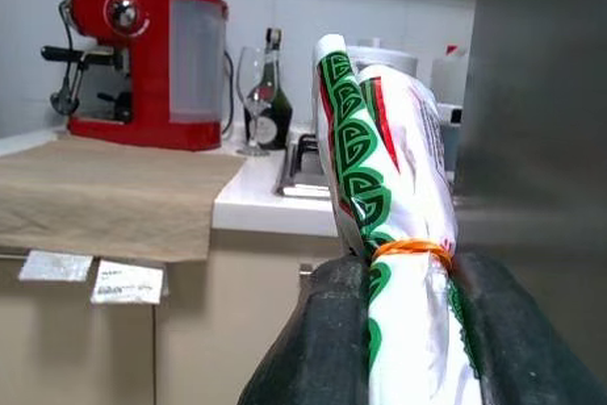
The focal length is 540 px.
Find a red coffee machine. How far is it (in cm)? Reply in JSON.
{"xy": [142, 72], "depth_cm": 89.3}
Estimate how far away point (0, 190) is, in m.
0.61
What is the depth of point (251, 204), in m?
0.66
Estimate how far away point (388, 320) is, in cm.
7.1
